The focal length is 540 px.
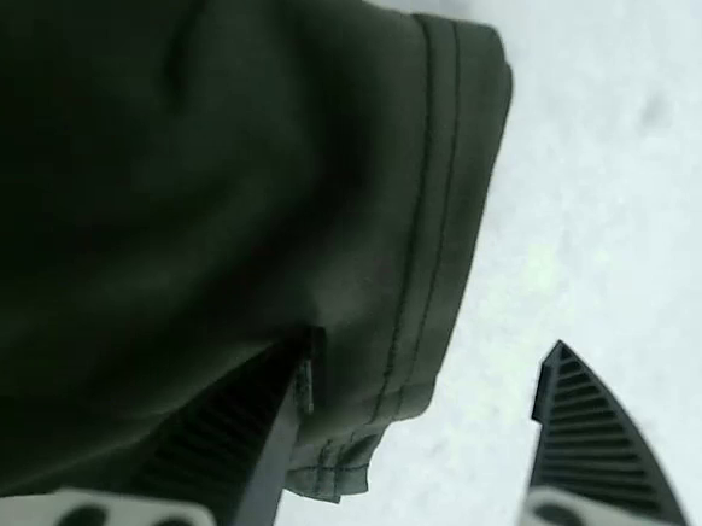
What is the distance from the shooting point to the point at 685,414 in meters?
0.165

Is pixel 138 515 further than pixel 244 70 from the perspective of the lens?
No

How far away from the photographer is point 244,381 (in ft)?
0.361

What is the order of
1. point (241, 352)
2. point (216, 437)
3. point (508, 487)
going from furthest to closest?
point (508, 487) → point (241, 352) → point (216, 437)

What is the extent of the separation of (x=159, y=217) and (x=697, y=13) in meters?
0.128

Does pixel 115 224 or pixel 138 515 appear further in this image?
pixel 115 224

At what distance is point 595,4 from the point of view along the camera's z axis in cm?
11.8

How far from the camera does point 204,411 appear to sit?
0.327 ft

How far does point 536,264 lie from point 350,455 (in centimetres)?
8.1

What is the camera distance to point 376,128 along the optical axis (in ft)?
0.384

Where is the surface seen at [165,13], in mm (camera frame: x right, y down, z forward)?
(-39, -52, 116)

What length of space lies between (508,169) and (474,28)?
0.035 meters

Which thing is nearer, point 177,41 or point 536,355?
point 177,41

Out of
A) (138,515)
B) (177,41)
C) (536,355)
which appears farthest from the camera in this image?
(536,355)

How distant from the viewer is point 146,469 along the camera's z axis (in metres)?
0.086

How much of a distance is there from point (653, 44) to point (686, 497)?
0.490 ft

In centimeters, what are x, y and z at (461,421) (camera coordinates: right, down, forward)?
(3.5, 5.1, 17.3)

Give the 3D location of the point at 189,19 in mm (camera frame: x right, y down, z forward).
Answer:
(-34, -51, 116)

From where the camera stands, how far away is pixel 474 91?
4.67 inches

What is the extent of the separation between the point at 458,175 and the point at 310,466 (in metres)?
0.101

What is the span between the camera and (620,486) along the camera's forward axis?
83mm

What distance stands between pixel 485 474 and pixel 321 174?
0.120 meters

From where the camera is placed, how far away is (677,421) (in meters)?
0.167
